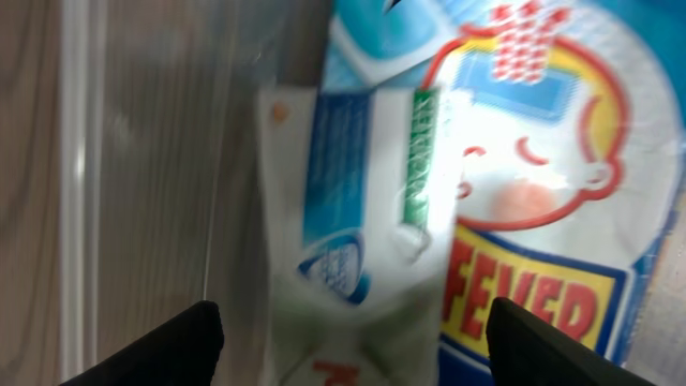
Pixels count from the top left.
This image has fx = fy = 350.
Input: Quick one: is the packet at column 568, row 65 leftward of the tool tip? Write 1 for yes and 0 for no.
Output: 0
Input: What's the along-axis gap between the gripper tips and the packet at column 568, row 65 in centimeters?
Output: 2.4cm
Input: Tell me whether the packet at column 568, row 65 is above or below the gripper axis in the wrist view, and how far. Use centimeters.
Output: up 6.3cm
